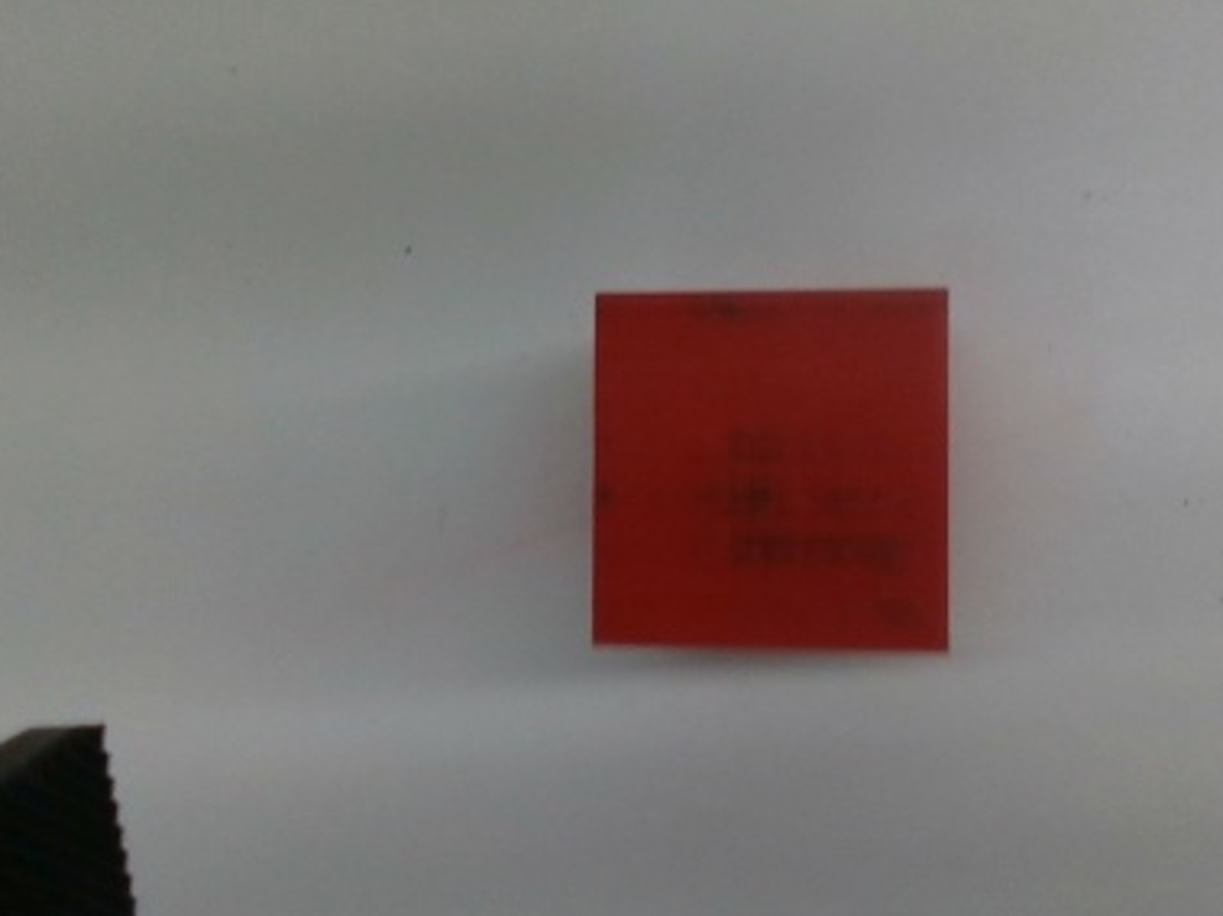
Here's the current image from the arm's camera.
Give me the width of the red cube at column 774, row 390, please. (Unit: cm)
About 5.0 centimetres, judging by the image.

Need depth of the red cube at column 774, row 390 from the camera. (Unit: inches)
Around 8.3 inches.

